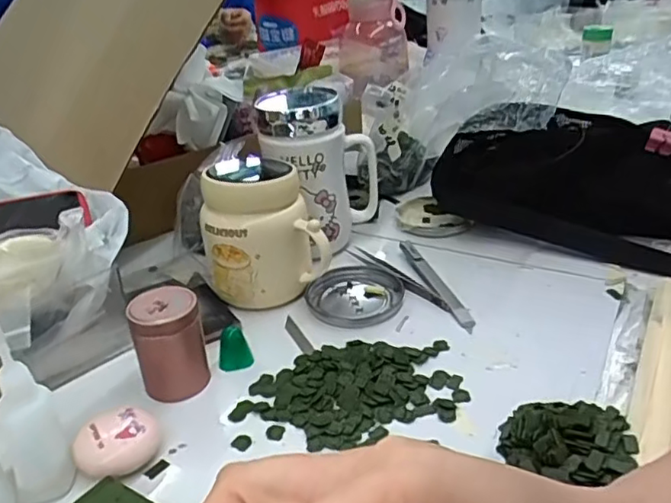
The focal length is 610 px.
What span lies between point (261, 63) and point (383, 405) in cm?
77.3

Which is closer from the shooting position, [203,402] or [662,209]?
[203,402]

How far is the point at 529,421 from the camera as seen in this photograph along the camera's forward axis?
0.354m

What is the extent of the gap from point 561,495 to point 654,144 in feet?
1.469

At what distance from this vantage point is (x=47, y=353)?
0.421 metres

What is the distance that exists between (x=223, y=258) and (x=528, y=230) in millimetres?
279

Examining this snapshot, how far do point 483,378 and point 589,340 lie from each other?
90 millimetres

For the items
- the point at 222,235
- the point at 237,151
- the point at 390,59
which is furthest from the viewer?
the point at 390,59

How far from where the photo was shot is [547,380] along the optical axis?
1.336 feet

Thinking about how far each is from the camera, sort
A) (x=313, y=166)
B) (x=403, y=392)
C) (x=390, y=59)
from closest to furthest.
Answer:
(x=403, y=392) → (x=313, y=166) → (x=390, y=59)

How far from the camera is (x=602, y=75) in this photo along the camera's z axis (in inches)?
27.10

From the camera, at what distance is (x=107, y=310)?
441 mm

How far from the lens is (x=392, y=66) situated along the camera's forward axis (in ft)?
3.032

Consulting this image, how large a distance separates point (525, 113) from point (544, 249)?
0.122m

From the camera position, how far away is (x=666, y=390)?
0.382 m

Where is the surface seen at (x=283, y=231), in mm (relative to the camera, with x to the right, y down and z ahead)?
(-40, -16, 475)

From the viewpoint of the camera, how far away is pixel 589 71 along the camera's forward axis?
691 mm

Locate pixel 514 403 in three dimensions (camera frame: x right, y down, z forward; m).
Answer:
(0.113, 0.096, 0.389)

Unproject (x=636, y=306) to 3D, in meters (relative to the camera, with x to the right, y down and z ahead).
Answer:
(0.231, 0.042, 0.471)

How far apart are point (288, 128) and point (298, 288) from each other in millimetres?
135

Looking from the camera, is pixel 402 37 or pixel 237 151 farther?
pixel 402 37

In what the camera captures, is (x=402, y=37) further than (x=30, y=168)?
Yes

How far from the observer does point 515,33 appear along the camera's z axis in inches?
58.02
